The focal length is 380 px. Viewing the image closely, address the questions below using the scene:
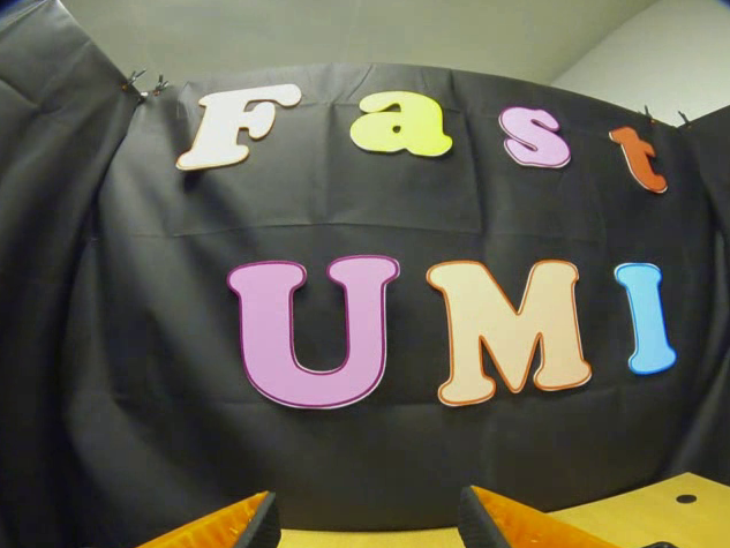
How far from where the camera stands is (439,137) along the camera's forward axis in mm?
810

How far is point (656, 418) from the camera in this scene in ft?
1.892

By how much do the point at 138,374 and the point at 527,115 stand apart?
1.165 metres

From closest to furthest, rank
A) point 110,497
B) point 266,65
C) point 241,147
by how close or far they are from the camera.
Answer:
point 110,497 < point 241,147 < point 266,65

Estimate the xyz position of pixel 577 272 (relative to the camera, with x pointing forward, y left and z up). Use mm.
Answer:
(685, -443, 20)

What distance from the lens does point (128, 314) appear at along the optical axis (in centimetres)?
62.9

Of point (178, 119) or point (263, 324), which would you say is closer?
point (263, 324)

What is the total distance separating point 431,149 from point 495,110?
0.277 meters

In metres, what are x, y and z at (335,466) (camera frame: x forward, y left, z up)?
(0.584, 0.057, -0.395)

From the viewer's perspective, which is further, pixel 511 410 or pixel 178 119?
pixel 178 119

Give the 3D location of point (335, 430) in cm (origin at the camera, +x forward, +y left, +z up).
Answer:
(59.7, 5.5, -31.4)

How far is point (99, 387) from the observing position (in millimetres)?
571

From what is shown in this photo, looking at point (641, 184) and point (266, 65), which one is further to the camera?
point (266, 65)

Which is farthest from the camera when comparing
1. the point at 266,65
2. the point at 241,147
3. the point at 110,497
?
the point at 266,65

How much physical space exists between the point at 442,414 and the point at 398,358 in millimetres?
143

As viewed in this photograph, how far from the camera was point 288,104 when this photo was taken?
2.763ft

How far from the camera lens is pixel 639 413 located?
22.80 inches

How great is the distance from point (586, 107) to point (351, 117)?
0.744 m

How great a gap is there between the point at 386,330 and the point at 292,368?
7.31 inches

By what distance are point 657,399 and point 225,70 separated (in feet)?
5.190

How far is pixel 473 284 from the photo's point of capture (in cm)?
66.9

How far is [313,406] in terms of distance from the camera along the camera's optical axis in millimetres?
604

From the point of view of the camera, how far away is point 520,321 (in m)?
0.643
